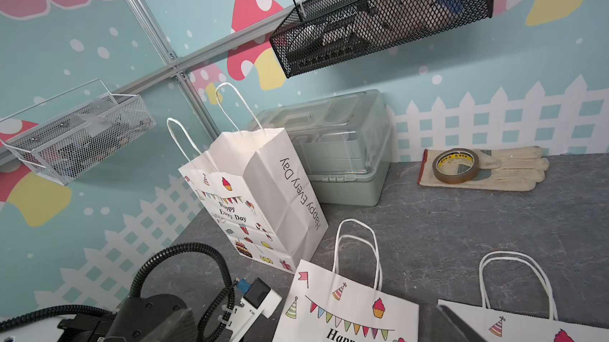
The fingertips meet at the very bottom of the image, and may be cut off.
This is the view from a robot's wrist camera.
Input: you're the gripper. is the larger bag at <247, 178> less than 10 centimetres from your fingertips?
Output: no
